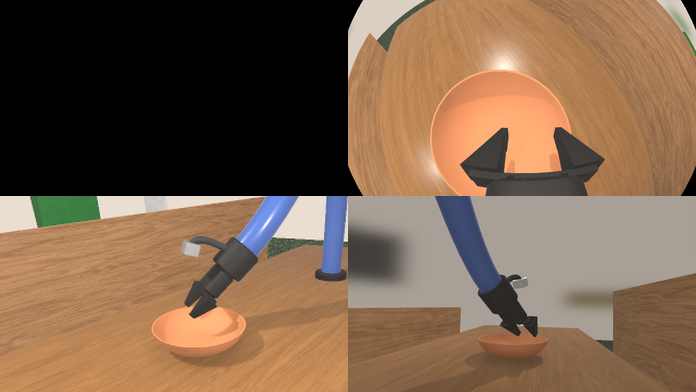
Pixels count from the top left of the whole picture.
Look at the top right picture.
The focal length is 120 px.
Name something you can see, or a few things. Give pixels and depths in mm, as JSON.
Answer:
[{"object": "bowl", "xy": [490, 113], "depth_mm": 178}]

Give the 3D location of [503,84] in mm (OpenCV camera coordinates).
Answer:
(-27, -20, 171)

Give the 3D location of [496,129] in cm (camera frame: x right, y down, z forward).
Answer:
(-3.9, 4.8, 17.0)

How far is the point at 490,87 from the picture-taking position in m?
0.17

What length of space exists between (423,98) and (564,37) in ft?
1.17

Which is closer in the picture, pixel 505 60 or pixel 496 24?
pixel 505 60

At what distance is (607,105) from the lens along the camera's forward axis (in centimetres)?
20.2

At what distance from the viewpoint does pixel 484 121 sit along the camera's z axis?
0.568 feet

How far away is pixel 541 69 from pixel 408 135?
31.2cm

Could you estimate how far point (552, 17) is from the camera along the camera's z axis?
11.35 inches

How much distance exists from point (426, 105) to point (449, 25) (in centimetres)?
24.9

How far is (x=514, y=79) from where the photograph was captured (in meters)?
0.16

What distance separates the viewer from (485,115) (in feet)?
0.58

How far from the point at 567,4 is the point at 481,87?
1.842 ft

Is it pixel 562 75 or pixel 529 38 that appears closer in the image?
pixel 562 75

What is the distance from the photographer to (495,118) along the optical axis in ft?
0.58

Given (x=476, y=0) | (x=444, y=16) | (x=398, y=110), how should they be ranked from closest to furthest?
(x=398, y=110) → (x=444, y=16) → (x=476, y=0)

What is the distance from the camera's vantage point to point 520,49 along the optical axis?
0.23 meters
